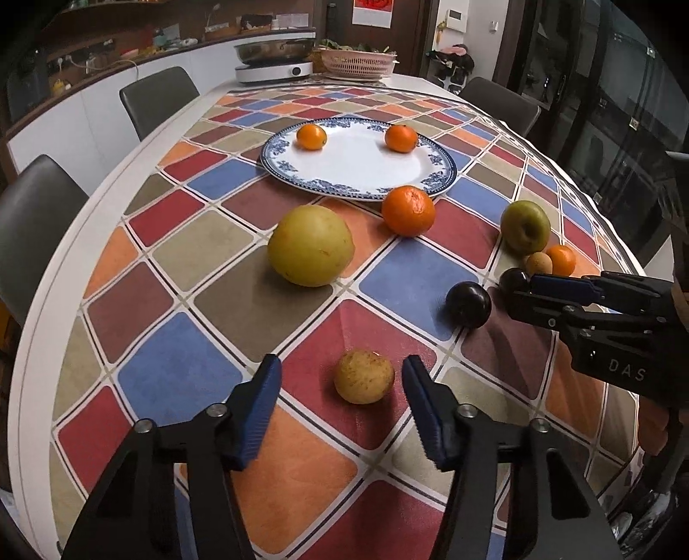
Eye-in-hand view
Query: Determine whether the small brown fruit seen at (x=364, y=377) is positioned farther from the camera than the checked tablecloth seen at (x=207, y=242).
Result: no
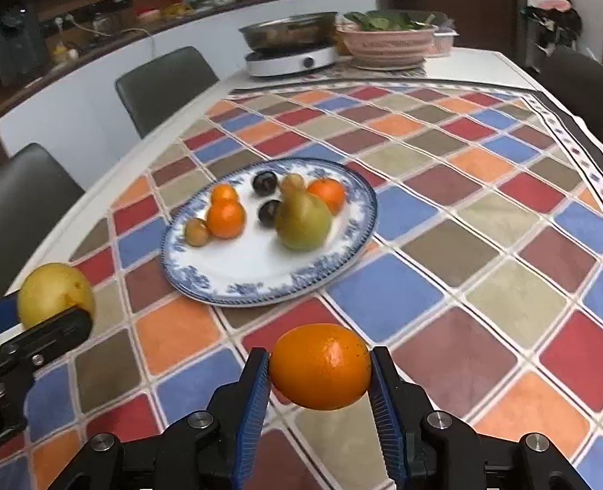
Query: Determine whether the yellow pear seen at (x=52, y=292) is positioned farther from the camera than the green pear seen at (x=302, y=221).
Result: no
